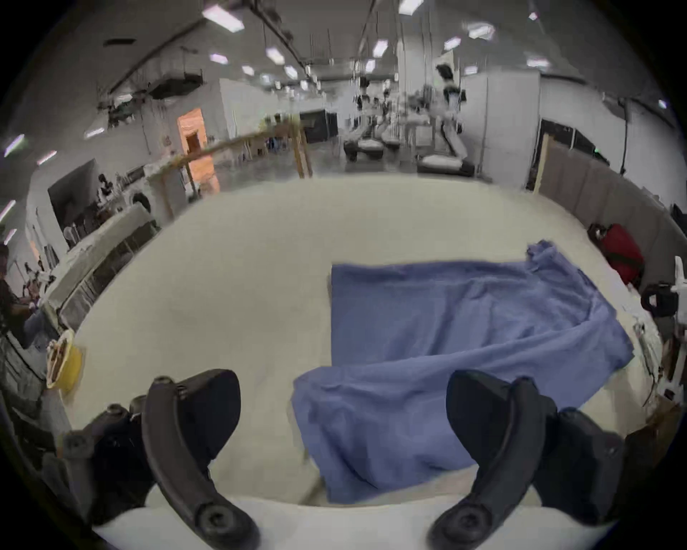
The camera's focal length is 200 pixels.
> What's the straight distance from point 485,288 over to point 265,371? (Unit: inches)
Roughly 14.1 inches in a straight line.
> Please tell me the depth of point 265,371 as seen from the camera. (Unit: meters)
It's roughly 0.228 meters from the lens.
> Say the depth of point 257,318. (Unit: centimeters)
Its depth is about 29.5 centimeters.
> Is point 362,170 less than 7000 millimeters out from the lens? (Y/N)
Y
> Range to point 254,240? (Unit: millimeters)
Somewhere near 484 millimeters.
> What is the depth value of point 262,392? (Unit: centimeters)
20.7 centimeters, roughly.
